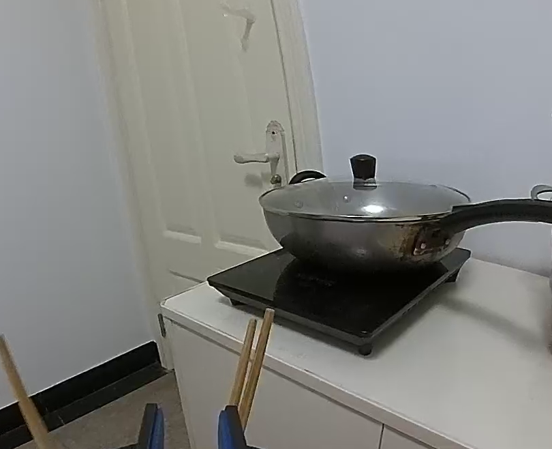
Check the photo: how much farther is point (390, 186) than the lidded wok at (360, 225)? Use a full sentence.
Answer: The distance from the camera to point (390, 186) exceeds that to the lidded wok at (360, 225) by 0.198 m.
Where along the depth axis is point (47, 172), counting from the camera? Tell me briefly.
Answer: The depth of point (47, 172) is 1.423 m.
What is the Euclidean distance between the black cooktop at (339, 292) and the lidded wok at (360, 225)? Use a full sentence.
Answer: The vector from the black cooktop at (339, 292) to the lidded wok at (360, 225) has a length of 0.098 m.
